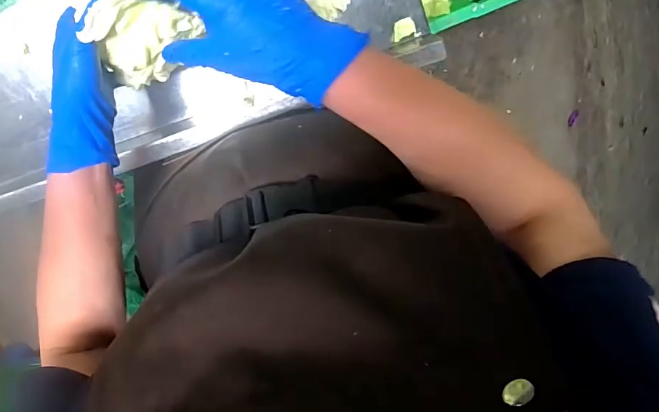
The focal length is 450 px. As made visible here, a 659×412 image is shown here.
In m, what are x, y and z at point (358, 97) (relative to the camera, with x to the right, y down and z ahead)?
(0.020, -0.072, 0.297)

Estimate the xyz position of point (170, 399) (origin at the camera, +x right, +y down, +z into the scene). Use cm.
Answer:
(-7.1, 9.8, 19.6)

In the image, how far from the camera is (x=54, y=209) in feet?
1.02

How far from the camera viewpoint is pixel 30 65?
407 millimetres

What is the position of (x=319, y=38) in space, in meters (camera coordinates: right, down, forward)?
(-0.005, -0.113, 0.292)

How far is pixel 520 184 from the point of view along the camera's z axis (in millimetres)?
292

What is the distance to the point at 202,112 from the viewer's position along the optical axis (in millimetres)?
466

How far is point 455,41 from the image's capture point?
4.038 ft

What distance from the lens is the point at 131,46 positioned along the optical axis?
31.4 centimetres

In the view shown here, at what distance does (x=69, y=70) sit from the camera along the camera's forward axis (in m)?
0.29

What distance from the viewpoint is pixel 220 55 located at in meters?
0.29

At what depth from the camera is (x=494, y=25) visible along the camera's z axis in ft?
4.03
